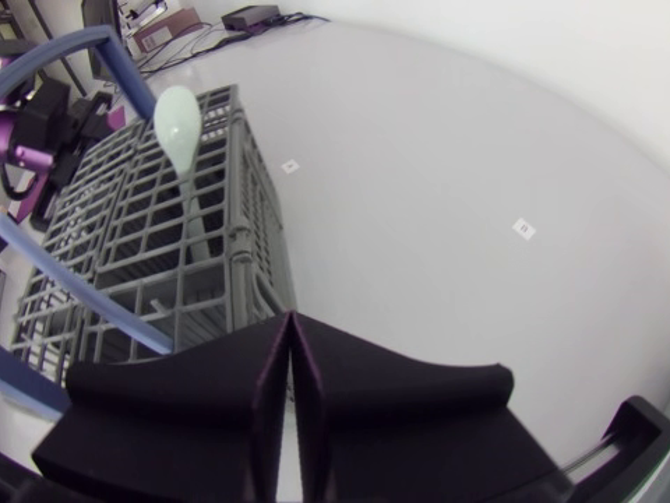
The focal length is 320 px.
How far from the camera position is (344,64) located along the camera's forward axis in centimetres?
46.2

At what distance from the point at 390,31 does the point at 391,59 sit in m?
0.177

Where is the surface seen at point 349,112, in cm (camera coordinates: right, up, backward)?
(2.1, 17.0, -36.6)

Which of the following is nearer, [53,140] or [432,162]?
[53,140]

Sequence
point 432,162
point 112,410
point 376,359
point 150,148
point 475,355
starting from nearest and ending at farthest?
1. point 112,410
2. point 376,359
3. point 150,148
4. point 475,355
5. point 432,162

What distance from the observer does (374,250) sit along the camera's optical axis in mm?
245

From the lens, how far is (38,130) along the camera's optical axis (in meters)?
0.158

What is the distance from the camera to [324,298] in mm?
228

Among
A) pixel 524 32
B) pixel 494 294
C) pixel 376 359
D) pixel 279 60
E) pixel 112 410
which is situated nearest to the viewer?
pixel 112 410

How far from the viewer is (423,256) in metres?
0.234

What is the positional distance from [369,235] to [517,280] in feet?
0.403

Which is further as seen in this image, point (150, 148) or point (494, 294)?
point (494, 294)

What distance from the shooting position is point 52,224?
14.8cm

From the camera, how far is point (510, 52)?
0.369m

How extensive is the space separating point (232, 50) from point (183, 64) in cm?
16.5

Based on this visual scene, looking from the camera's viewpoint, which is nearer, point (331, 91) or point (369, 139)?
point (369, 139)

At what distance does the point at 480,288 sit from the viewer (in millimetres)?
210

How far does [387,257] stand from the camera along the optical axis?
0.240 meters

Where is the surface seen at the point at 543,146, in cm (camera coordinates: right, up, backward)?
(23.4, 11.0, -28.1)

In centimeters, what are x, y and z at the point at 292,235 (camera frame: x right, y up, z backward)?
(-3.6, 1.4, -26.8)

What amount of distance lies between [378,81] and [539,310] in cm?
36.6

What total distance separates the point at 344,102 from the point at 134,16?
0.996 m

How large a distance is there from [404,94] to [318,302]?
0.988ft
